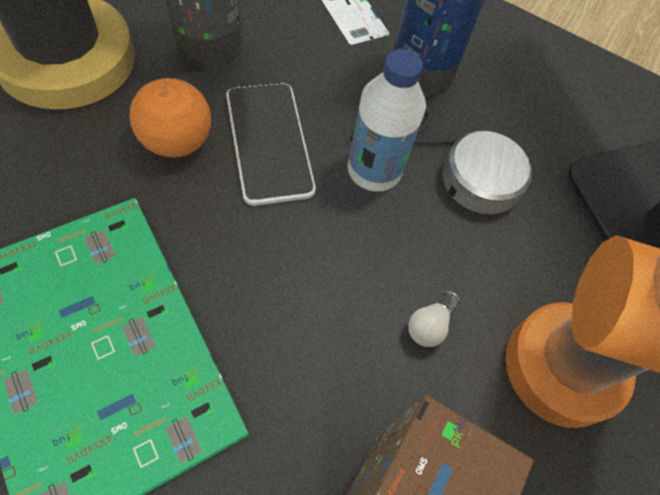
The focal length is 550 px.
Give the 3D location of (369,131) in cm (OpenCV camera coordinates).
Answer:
(3.5, -10.2, 48.2)

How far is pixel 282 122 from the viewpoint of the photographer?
57.2cm

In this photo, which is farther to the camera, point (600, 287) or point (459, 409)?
point (459, 409)

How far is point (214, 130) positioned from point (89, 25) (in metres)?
0.15

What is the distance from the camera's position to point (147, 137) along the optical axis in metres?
0.50

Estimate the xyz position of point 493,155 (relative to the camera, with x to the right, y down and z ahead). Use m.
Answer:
(0.164, -0.093, 0.544)

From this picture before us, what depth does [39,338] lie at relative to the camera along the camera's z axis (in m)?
0.45

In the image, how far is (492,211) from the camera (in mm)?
542

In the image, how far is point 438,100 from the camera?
24.34 inches

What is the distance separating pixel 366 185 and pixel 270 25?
0.25m

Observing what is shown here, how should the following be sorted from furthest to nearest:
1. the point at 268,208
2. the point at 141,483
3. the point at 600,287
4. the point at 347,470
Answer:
the point at 268,208 > the point at 347,470 > the point at 141,483 > the point at 600,287

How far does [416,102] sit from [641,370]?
10.50 inches

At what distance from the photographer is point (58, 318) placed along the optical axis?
0.45 meters

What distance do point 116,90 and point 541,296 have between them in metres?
0.48

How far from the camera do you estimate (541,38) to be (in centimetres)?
68.2

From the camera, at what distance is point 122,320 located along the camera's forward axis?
18.01 inches

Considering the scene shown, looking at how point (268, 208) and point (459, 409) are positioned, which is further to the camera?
point (268, 208)
